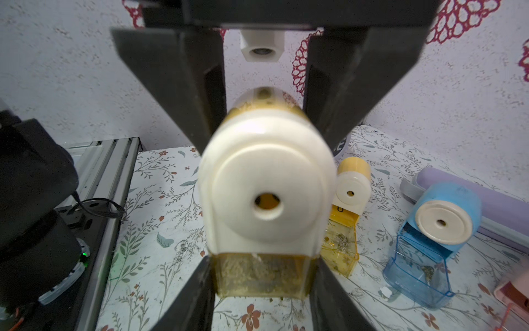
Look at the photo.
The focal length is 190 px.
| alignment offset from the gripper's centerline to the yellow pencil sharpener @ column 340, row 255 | right 101 mm / down 121 mm |
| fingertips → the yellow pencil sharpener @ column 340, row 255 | 188 mm |
